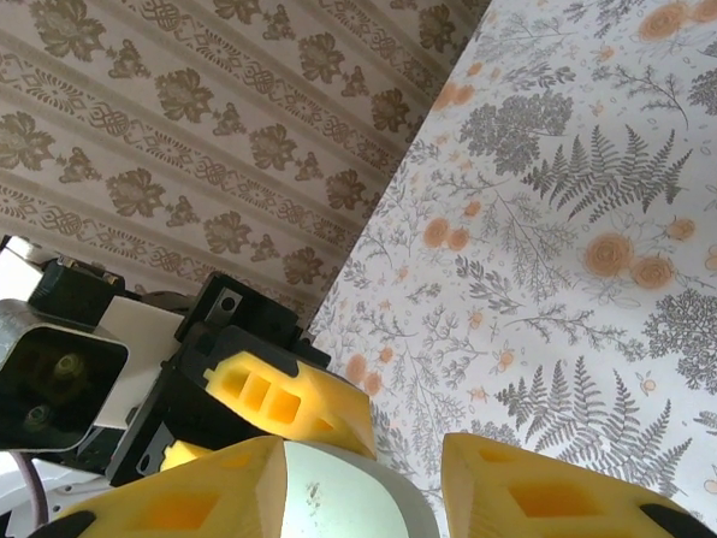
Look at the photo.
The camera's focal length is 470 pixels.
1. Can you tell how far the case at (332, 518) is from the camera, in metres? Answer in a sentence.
The camera is separated from the case at (332, 518) by 0.120m.
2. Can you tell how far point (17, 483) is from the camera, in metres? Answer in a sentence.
The camera is separated from point (17, 483) by 0.322m.
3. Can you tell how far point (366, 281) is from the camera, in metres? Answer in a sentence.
The camera is separated from point (366, 281) by 0.659m.
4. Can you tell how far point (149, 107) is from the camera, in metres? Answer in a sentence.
The camera is separated from point (149, 107) by 0.589m.
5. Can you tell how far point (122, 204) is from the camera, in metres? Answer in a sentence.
The camera is separated from point (122, 204) by 0.614m.
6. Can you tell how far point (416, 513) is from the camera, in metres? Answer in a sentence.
The camera is separated from point (416, 513) by 0.116m.
